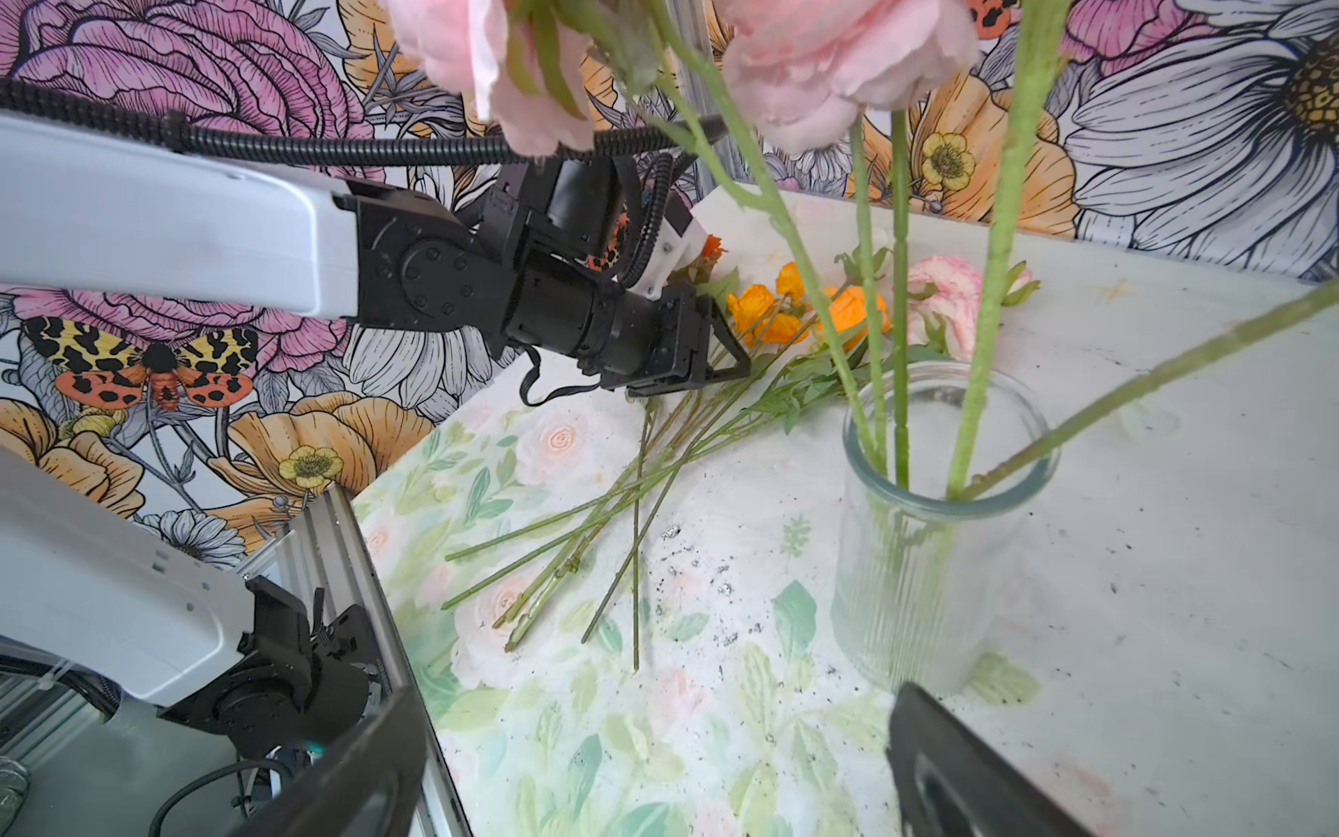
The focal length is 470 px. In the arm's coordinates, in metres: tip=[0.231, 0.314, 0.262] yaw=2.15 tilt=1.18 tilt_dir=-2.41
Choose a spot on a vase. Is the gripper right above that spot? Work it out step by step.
Vase: pixel (927, 550)
Where the gripper would land: (790, 804)
Gap right in the image ~ 0.082 m
Gap up in the image ~ 0.063 m
Image right, in the arm's axes = (cos(yaw), sin(yaw)) = (cos(2.15), sin(2.15)) = (-0.547, 0.837)
Image up, in the arm's axes = (-sin(yaw), cos(yaw)) = (-0.837, -0.547)
Move = gap right * image right + gap up * image up = 0.082 * (-0.547, 0.837) + 0.063 * (-0.837, -0.547) = (-0.098, 0.034) m
New position = tip + move = (0.231, 0.314) + (-0.098, 0.034) = (0.133, 0.348) m
Length of the move = sqrt((-0.098)**2 + 0.034**2) = 0.104 m
Lined up (within 0.02 m)? 0.104 >= 0.02, so no
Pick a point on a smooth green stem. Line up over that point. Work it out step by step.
Smooth green stem: pixel (876, 451)
Where the gripper would land: (790, 804)
Gap right in the image ~ 0.071 m
Gap up in the image ~ 0.092 m
Image right, in the arm's axes = (cos(yaw), sin(yaw)) = (cos(2.15), sin(2.15)) = (-0.547, 0.837)
Image up, in the arm's axes = (-sin(yaw), cos(yaw)) = (-0.837, -0.547)
Move = gap right * image right + gap up * image up = 0.071 * (-0.547, 0.837) + 0.092 * (-0.837, -0.547) = (-0.116, 0.009) m
New position = tip + move = (0.231, 0.314) + (-0.116, 0.009) = (0.115, 0.323) m
Length of the move = sqrt((-0.116)**2 + 0.009**2) = 0.116 m
Lined up already (within 0.02 m)? 0.116 >= 0.02, so no
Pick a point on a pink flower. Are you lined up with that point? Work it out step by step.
Pink flower: pixel (816, 59)
Where the gripper would land: (790, 804)
Gap right in the image ~ 0.064 m
Gap up in the image ~ 0.128 m
Image right, in the arm's axes = (cos(yaw), sin(yaw)) = (cos(2.15), sin(2.15)) = (-0.547, 0.837)
Image up, in the arm's axes = (-sin(yaw), cos(yaw)) = (-0.837, -0.547)
Move = gap right * image right + gap up * image up = 0.064 * (-0.547, 0.837) + 0.128 * (-0.837, -0.547) = (-0.142, -0.016) m
New position = tip + move = (0.231, 0.314) + (-0.142, -0.016) = (0.089, 0.298) m
Length of the move = sqrt((-0.142)**2 + (-0.016)**2) = 0.143 m
Lined up (within 0.02 m)? 0.143 >= 0.02, so no
